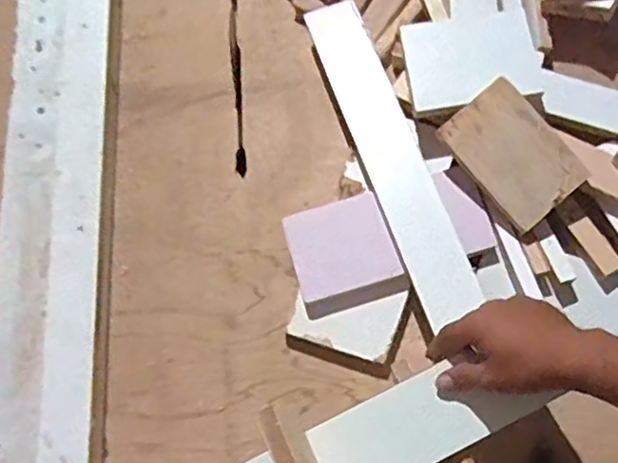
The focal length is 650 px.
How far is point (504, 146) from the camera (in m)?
0.698
